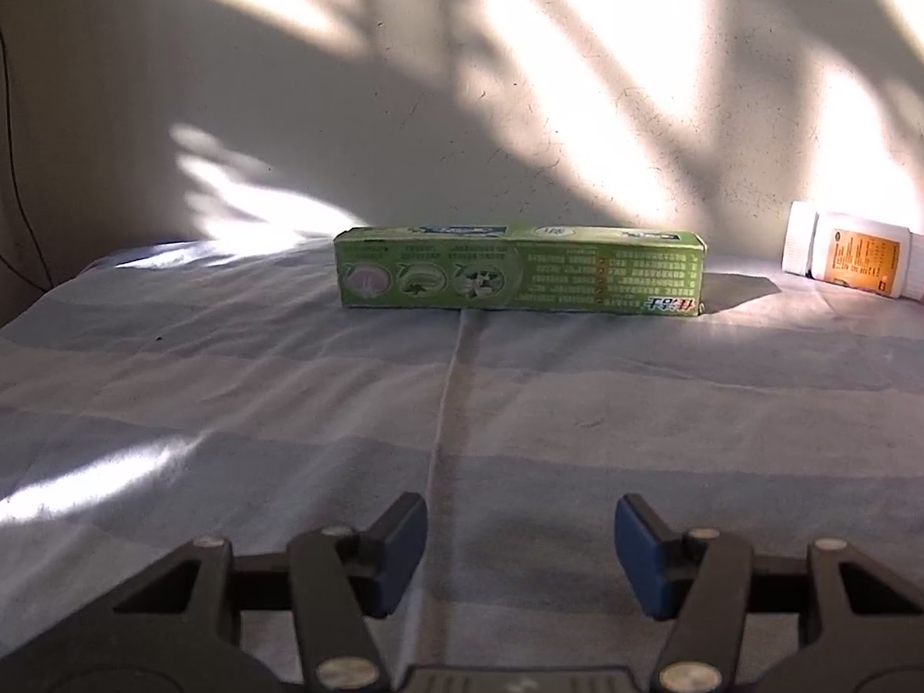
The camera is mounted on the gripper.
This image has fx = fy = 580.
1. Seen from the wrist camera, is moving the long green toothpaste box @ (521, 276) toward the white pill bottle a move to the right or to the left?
right
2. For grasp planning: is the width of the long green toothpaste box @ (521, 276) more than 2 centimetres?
yes
